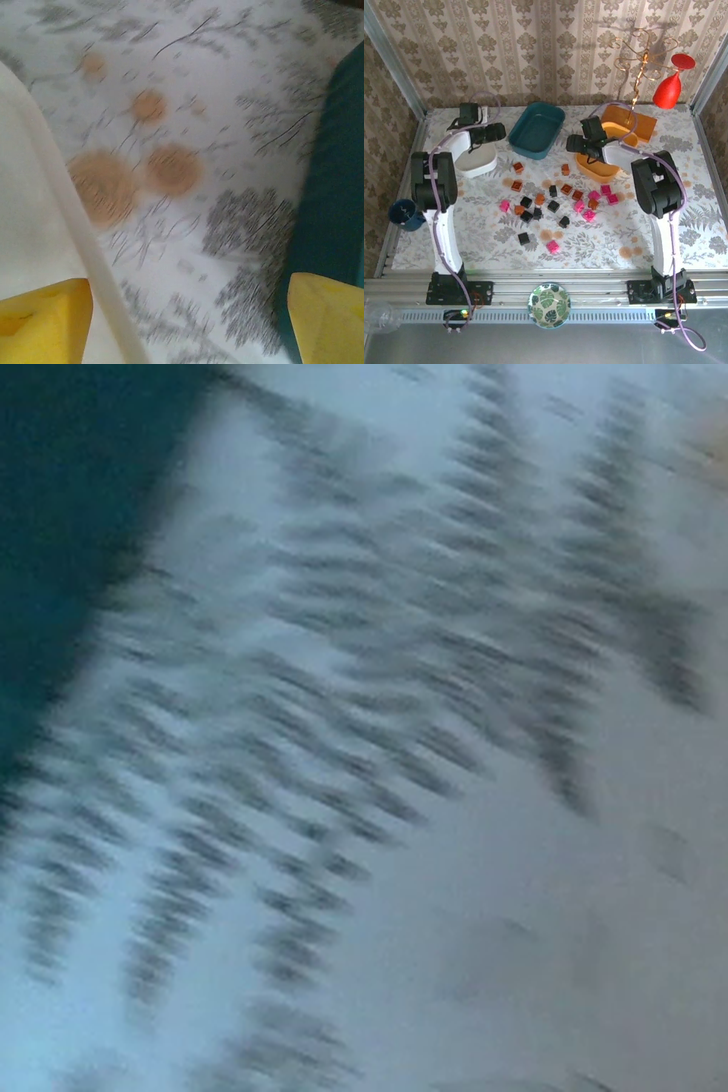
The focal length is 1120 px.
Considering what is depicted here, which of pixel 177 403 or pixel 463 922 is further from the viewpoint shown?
pixel 177 403

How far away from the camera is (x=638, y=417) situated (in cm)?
14.7

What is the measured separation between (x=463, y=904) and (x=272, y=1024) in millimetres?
31

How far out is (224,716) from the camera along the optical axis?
164 mm

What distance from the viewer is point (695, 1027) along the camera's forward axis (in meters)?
0.119

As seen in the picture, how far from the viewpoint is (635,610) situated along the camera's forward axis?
138 millimetres

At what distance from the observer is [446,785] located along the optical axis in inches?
5.65

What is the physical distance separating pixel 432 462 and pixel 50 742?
0.070 meters

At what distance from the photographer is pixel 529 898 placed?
132mm

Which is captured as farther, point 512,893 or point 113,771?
point 113,771

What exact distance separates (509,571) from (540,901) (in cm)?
4.5

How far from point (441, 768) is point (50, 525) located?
0.063m

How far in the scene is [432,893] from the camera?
140mm

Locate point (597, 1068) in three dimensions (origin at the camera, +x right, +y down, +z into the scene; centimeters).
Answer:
(2.6, 3.9, 12.2)

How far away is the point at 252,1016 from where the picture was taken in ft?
0.486

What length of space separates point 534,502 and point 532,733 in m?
0.033

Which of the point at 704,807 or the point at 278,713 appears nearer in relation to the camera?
the point at 704,807

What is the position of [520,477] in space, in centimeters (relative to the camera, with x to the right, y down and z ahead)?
(2.2, -3.4, 15.3)

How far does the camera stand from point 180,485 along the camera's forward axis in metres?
0.180

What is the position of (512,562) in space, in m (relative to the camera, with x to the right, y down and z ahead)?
(0.020, -0.022, 0.148)

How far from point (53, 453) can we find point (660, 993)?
10.4cm
